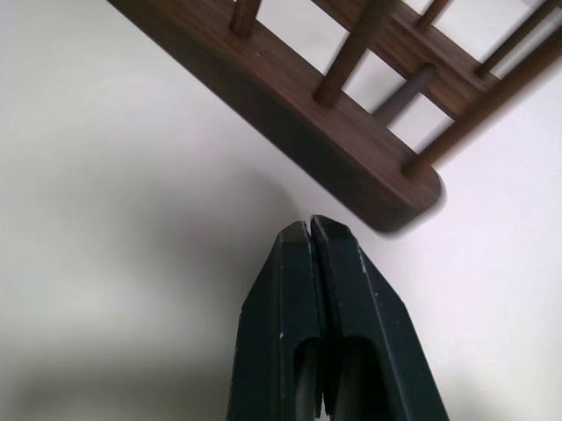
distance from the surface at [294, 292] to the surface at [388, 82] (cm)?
15.8 centimetres
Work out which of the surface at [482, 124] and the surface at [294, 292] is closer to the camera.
the surface at [294, 292]
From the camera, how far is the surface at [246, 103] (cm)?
12.0 centimetres
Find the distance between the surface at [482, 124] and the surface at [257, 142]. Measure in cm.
7.2 centimetres
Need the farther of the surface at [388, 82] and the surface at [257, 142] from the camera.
the surface at [388, 82]
